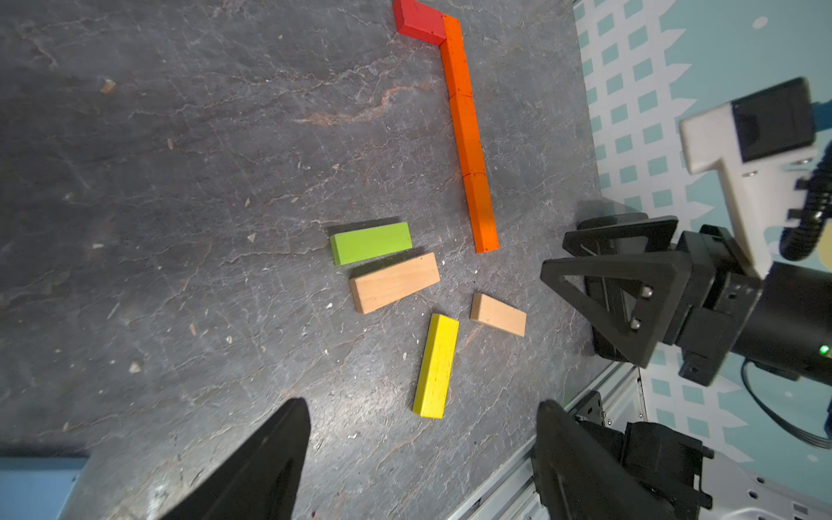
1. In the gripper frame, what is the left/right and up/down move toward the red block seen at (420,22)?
right: 2 mm, then up: 154 mm
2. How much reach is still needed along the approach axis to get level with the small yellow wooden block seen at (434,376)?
138 mm
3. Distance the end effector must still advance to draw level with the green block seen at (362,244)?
164 mm
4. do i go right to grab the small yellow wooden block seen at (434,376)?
yes
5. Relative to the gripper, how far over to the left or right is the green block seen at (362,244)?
left: 49 mm
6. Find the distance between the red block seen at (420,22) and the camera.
316 mm
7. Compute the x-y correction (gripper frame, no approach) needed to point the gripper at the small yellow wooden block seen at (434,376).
right: 15 mm, then down: 139 mm
